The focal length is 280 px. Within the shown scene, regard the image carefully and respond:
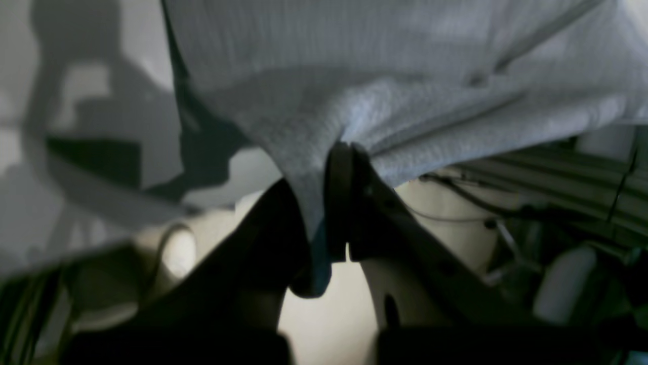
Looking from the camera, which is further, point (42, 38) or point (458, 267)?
point (42, 38)

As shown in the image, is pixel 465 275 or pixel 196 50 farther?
pixel 196 50

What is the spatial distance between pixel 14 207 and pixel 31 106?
2.61 inches

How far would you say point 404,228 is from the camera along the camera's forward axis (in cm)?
7.6

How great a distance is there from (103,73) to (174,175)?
7.3cm

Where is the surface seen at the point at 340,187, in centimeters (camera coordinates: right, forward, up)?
(0.4, 9.7, -0.1)

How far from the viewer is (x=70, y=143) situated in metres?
0.169

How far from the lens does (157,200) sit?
0.196m

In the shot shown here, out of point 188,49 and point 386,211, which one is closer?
point 386,211

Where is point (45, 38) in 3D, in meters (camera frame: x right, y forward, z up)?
(-0.160, 0.151, 0.082)

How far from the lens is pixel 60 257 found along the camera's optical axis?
0.185m

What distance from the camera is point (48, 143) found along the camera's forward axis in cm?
16.5

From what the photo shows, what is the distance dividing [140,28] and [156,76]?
2.8 cm

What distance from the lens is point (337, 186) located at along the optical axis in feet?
0.319

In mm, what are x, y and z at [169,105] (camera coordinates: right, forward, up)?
(-106, 181, 52)

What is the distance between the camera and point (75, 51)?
0.514 feet

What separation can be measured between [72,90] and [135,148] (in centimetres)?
4.5

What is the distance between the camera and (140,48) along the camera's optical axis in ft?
0.548

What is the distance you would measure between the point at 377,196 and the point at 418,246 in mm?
25

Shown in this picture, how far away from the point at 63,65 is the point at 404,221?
0.208 meters

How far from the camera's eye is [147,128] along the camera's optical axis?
18.0 cm
